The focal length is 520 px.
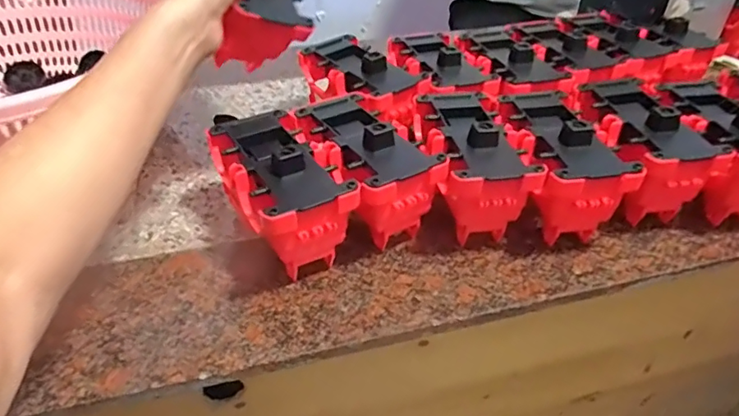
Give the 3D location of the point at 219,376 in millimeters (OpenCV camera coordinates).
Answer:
(-108, 121, 375)

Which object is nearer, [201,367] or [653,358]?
[201,367]

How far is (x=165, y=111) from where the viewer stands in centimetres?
36.0

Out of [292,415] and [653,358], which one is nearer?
[292,415]

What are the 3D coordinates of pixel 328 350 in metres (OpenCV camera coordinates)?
(-0.031, 0.108, 0.395)

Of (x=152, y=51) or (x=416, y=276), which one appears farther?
(x=416, y=276)

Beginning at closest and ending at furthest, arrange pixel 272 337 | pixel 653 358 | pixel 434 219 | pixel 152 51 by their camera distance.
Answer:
pixel 152 51
pixel 272 337
pixel 434 219
pixel 653 358

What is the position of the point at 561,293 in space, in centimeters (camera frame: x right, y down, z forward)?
(16.2, 7.2, 44.0)

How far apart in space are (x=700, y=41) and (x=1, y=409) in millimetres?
790

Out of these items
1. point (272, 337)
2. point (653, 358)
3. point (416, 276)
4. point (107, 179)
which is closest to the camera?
point (107, 179)

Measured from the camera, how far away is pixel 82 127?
0.304 metres

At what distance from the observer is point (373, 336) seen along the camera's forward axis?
1.318 ft

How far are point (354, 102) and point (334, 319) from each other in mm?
219

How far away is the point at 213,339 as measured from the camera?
1.297 ft

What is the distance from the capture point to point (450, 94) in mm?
528

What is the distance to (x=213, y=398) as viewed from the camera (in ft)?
1.664

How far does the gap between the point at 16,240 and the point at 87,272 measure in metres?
0.191

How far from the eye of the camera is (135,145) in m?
0.327

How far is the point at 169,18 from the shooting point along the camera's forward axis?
35.3 cm

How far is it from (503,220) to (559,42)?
0.307 m

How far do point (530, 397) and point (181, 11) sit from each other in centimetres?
61.2

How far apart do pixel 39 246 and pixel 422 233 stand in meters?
0.314

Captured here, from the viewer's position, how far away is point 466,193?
42.1 cm
